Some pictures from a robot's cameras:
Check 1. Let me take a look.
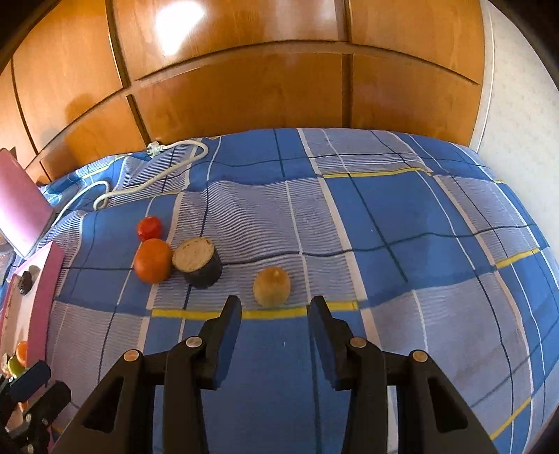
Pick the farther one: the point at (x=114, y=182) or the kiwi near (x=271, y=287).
the point at (x=114, y=182)
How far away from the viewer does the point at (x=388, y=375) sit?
6.0 centimeters
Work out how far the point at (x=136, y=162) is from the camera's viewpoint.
32.4 centimeters
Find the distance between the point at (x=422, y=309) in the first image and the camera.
12.3 centimeters
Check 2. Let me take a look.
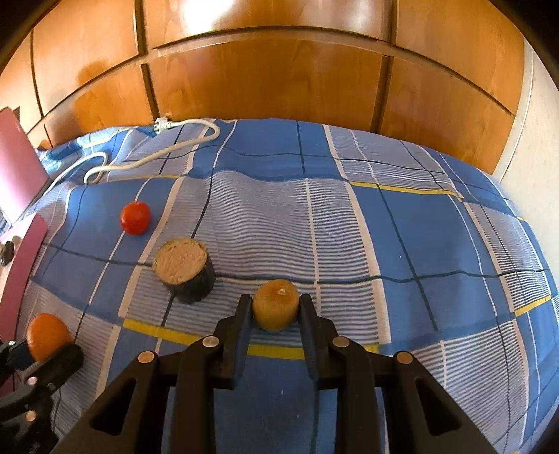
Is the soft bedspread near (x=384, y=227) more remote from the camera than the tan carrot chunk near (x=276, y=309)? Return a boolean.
true
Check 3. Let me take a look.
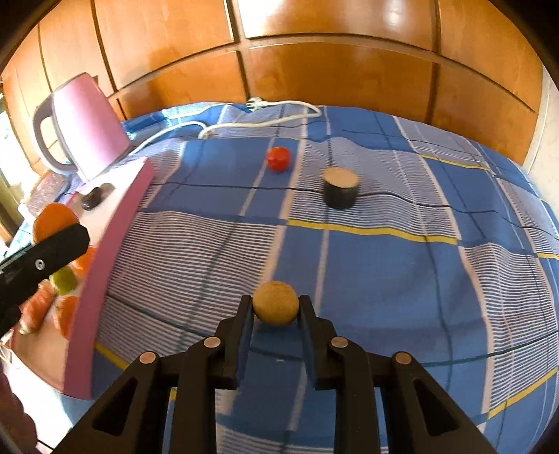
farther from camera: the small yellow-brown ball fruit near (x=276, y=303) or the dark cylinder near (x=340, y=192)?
the dark cylinder
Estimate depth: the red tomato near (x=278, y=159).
21.9 centimeters
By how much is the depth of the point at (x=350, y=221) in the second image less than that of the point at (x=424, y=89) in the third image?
9.7 centimeters
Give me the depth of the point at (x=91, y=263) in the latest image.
13.3 centimeters
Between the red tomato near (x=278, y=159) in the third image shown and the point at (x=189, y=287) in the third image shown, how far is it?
15.7 centimeters
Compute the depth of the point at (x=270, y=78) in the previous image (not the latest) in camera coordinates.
25.3 centimeters
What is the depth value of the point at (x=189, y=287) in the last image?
14.9 centimeters
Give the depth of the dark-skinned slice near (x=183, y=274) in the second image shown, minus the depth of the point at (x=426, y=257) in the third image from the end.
-4.0 centimeters
